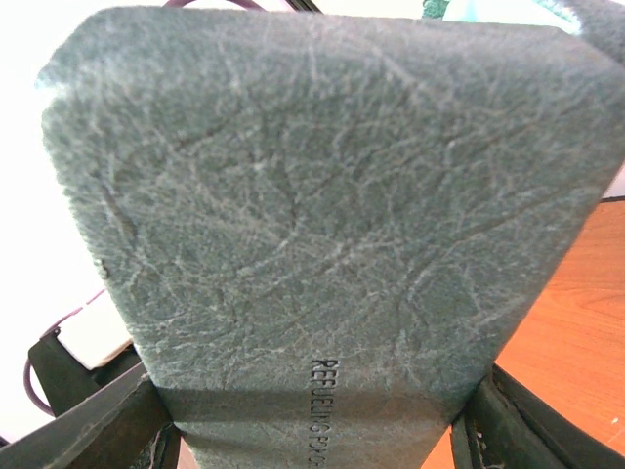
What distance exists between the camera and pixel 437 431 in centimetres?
8.9

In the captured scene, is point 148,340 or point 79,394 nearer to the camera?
point 148,340

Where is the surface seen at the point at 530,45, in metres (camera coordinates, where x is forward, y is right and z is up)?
(0.041, 0.024, 0.020)

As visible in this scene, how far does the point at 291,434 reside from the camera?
0.09 meters

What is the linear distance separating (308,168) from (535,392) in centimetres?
54.9

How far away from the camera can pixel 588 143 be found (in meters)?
0.04

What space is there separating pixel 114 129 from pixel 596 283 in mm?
644

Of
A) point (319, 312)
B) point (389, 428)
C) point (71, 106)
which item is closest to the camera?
point (71, 106)

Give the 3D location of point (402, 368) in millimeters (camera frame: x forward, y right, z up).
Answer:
(70, 17, -25)

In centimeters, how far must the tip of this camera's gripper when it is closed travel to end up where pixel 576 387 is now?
47.8

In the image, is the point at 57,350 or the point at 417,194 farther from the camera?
the point at 57,350

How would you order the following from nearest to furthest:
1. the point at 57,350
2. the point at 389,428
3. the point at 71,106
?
the point at 71,106 < the point at 389,428 < the point at 57,350

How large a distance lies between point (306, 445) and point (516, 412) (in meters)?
0.05

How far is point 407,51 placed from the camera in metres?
0.04

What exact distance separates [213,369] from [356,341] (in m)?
0.03

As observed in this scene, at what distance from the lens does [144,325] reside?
0.199 ft

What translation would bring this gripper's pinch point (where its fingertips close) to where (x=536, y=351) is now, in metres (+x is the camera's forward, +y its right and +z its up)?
(0.419, 0.304, -0.129)

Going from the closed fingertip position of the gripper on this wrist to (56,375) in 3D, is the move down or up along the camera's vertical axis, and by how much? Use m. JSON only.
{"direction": "down", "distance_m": 0.103}

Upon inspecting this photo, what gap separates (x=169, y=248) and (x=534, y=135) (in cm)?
4.7

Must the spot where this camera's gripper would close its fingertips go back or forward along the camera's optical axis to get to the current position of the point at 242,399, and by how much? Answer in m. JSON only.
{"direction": "back", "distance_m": 0.018}

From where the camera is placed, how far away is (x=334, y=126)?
0.134 ft

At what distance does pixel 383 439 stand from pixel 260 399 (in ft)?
0.12

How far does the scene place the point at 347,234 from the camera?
0.164 ft

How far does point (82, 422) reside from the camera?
0.187 feet

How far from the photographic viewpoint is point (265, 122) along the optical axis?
0.04 m

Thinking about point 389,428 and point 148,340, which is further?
point 389,428

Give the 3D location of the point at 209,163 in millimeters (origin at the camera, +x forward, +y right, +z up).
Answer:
(43, -12, 8)
